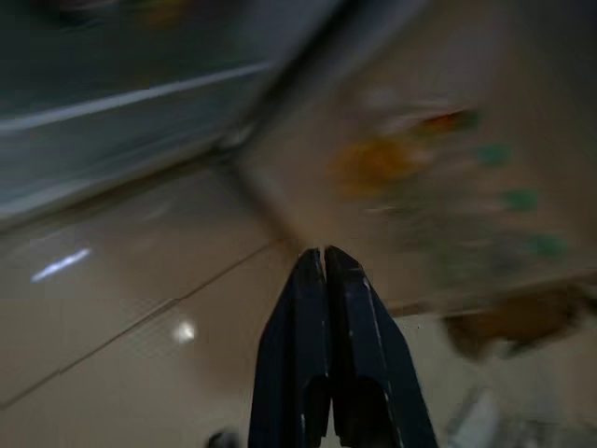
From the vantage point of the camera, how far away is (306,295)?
83 millimetres

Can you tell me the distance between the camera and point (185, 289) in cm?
74.2

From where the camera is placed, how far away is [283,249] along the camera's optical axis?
0.897m

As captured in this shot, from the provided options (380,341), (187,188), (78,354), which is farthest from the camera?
(187,188)

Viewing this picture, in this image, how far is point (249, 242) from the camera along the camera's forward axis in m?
0.853

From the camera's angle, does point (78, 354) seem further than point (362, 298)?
Yes

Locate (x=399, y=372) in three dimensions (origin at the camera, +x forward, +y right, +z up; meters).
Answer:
(0.068, 0.018, -0.027)

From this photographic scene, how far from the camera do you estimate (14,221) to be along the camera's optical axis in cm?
58.1

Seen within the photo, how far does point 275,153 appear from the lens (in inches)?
31.94

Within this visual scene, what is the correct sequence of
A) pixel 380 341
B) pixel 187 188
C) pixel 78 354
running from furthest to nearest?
pixel 187 188 > pixel 78 354 > pixel 380 341

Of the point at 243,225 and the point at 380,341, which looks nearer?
the point at 380,341

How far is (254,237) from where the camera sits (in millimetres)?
863

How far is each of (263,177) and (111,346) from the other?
1.466 ft

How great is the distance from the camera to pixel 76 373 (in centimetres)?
58.7

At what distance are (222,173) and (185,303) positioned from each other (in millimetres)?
314

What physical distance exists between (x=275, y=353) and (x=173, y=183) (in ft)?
2.600

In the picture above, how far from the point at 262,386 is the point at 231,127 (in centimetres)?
79.6

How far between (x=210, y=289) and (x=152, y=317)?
0.407 ft

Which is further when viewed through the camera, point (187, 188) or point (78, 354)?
point (187, 188)

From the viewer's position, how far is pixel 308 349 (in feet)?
0.234

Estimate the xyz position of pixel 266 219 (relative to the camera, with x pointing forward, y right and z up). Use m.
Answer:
(0.895, -0.085, 0.008)

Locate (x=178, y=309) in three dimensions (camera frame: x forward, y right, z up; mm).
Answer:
(721, -235, -164)
